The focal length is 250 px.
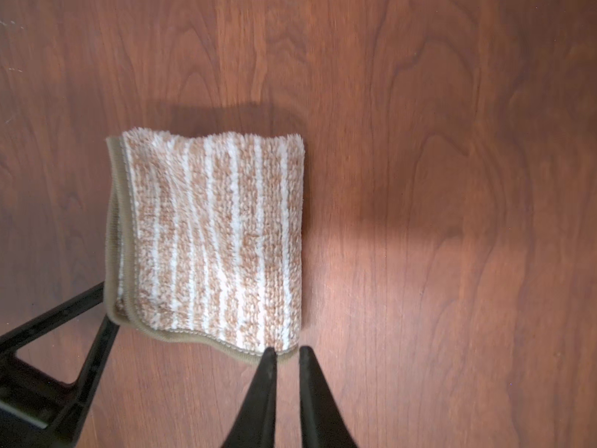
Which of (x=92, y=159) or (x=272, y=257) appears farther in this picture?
(x=92, y=159)

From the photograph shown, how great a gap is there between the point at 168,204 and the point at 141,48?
0.114m

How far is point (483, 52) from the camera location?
5.07 inches

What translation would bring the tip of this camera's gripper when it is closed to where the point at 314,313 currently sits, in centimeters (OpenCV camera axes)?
(1.2, 0.7, 7.5)

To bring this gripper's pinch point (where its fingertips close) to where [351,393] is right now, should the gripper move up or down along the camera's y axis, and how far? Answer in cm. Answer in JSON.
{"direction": "down", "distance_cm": 5.7}

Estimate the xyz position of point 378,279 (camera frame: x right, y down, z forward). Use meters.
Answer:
(0.049, 0.032, 0.157)

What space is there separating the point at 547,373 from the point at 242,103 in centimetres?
23.0

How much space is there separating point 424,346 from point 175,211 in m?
0.175

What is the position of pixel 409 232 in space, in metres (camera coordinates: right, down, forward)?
(0.065, 0.004, 0.149)

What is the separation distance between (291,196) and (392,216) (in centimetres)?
6.1

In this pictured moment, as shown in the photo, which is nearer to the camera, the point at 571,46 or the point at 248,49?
the point at 571,46

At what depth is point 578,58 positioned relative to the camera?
0.393ft

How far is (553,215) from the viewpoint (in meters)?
0.130

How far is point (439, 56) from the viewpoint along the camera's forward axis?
13.4 cm

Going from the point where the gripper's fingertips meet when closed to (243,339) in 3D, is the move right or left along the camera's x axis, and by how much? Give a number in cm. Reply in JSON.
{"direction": "left", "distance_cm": 3.5}

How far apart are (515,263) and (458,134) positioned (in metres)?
0.071

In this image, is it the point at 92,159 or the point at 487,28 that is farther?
the point at 92,159

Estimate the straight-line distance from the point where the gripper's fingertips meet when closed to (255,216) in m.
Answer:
0.081

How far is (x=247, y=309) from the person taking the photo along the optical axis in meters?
0.164

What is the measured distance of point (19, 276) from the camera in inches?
9.86

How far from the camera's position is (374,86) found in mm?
143

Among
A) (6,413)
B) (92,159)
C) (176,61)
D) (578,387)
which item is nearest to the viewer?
(6,413)

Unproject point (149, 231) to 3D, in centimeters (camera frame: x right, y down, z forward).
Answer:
(-9.9, 0.5, 16.4)

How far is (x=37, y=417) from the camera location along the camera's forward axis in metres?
0.119

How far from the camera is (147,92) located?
0.183 m

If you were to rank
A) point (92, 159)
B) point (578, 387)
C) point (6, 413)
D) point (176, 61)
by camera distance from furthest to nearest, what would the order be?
1. point (92, 159)
2. point (176, 61)
3. point (578, 387)
4. point (6, 413)

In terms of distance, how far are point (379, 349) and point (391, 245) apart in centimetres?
6.4
